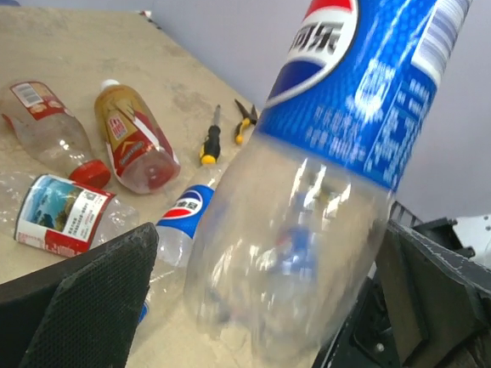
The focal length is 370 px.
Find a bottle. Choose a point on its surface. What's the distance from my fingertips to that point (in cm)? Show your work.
Where the fingertips would meet: pixel (270, 227), depth: about 14.8 cm
Bottle: pixel (50, 133), depth: about 39.0 cm
Ahead = object depth - fingertip depth = 39.0 - 14.8 = 24.2 cm
Right of the fingertips: about -25.1 cm
Down from the fingertips: about -6.0 cm
Distance = sqrt(ahead^2 + right^2 + down^2) = sqrt(24.2^2 + (-25.1)^2 + (-6.0)^2) = 35.4 cm
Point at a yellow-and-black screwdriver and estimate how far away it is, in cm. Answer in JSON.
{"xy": [211, 146], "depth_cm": 54.9}
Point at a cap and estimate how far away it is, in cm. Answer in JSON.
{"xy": [90, 174], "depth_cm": 38.5}
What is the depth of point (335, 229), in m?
0.110
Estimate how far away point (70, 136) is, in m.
0.400
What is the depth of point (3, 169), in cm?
37.6
